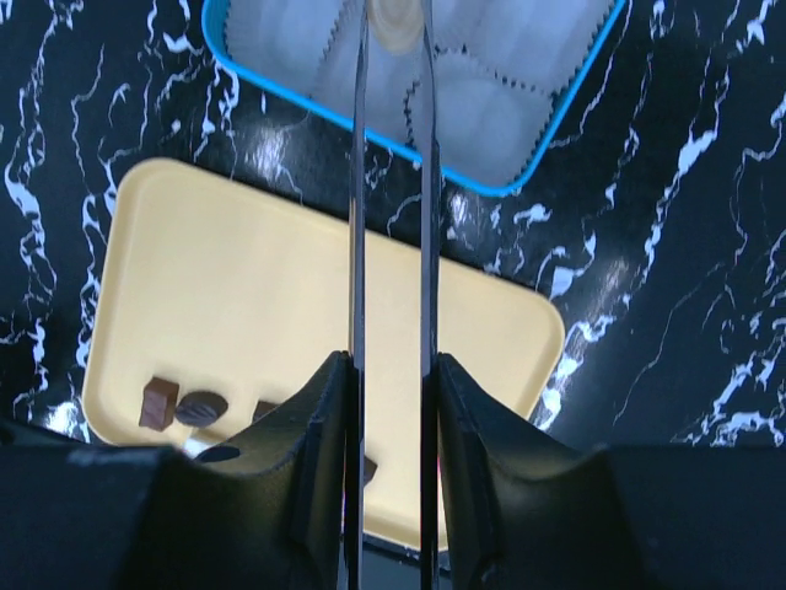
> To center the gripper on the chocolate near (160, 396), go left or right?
left
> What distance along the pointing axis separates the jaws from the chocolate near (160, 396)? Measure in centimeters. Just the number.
8.7
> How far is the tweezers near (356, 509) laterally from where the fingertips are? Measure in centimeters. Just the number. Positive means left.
+0.9
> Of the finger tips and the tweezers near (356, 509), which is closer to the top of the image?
the finger tips
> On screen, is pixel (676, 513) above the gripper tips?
no
